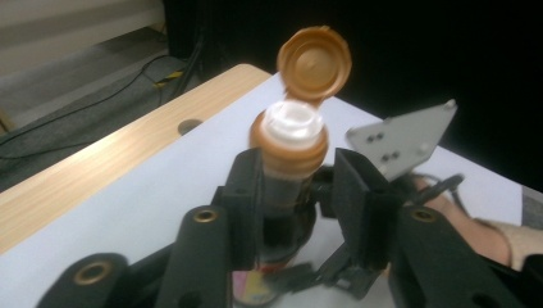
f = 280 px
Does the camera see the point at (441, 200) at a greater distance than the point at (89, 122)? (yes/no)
no
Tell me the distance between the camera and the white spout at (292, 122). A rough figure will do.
13cm
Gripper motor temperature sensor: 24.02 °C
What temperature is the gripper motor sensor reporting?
24.02 °C
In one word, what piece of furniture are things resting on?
Table
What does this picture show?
A close view past two dark gripper fingers shows an open-capped bottle on a white-covered table, with another metal and black device and part of a person's arm or hand to the right.
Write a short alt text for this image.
A robot gripper's black fingers reach around a bottle with its brown cap flipped open.
